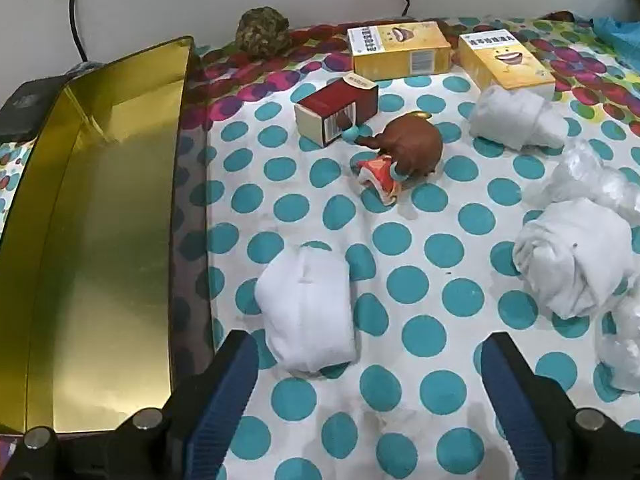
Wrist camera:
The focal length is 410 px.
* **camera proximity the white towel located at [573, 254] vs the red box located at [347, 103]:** the white towel
